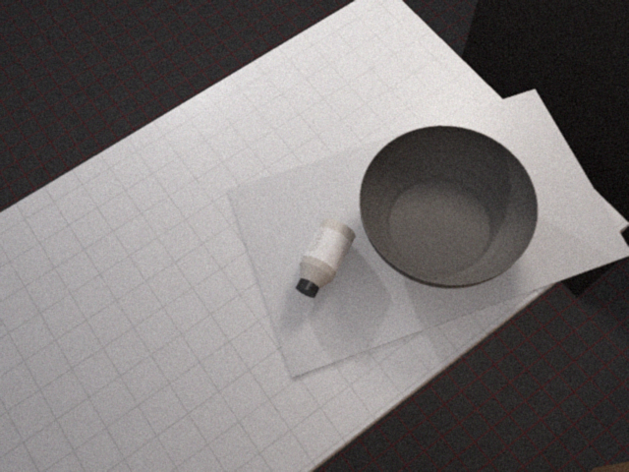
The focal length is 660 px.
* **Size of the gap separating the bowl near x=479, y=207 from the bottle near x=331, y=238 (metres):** 0.020
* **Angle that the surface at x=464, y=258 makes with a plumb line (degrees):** 90
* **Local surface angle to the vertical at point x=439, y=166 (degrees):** 45
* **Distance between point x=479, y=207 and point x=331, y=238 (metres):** 0.227
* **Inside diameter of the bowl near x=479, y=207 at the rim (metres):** 0.232
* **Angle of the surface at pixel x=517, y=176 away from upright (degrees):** 15
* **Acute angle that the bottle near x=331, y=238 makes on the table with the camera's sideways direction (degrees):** 63
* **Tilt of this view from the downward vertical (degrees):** 23
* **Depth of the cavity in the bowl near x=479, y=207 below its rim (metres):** 0.078
